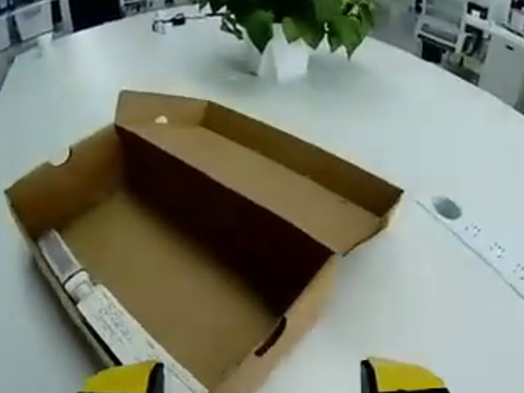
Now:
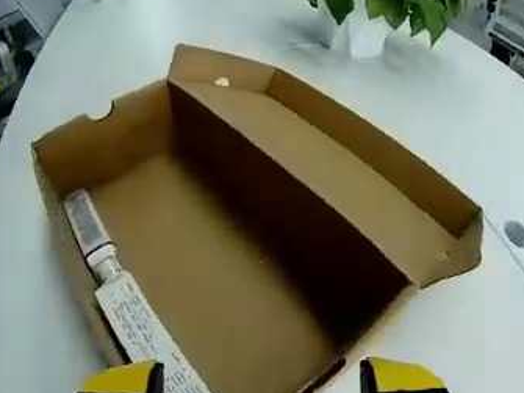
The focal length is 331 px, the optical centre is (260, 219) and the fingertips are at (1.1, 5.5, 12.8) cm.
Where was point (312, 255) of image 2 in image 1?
[254, 251]
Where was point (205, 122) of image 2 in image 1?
[152, 157]
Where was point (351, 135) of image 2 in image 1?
[279, 149]
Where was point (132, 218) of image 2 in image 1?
[98, 248]
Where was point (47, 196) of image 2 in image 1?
[23, 237]
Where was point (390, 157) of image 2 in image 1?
[314, 162]
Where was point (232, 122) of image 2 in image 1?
[175, 153]
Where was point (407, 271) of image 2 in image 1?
[330, 245]
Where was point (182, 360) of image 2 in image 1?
[155, 345]
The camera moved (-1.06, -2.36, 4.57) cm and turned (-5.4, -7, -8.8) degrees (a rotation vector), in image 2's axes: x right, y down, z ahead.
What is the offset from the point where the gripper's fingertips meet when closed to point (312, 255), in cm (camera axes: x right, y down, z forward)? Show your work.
Match in image 1: (254, 251)
Lens distortion: small
Without the rotation = (254, 251) rotated by (5.4, 7, 8.8) degrees = (292, 222)
Shift in y = 222 - 255 = -33 px
Pixels from centre = 222 - 219 = 3 px
Depth = (focal length * move down - pixels from centre * move ahead) / shift = (331 * (-2.36) - 3 * 4.57) / (-33) = (-781.16 - 13.71) / (-33) = -794.87 / (-33) = 24.1 cm
Right of the camera = (x - centre x) * depth / focal length = (312 - 260) * 24.1 / 331 = 3.8 cm
Down from the camera = (y - centre y) * depth / focal length = (255 - 219) * 24.1 / 331 = 2.6 cm
Offset = (right, down, depth) - fingertips = (3.8, 2.6, 24.1) - (1.1, 5.5, 12.8) = (2.7, -2.9, 11.3) cm
If I closed now, would that point be between the fingertips? no
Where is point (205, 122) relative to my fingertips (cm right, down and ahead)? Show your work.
Match in image 1: (152, 157)
Lens distortion: small
Without the rotation = (152, 157) rotated by (5.4, 7, 8.8) degrees = (206, 114)
Shift in y = 114 - 122 = -8 px, too small to triangulate
Depth ~ 28.2 cm
Right of the camera ~ -4.9 cm
Down from the camera ~ -8.6 cm
Offset = (right, down, depth) - fingertips = (-4.9, -8.6, 28.2) - (1.1, 5.5, 12.8) = (-6.0, -14.1, 15.4) cm
If I closed now, would that point be between the fingertips? no
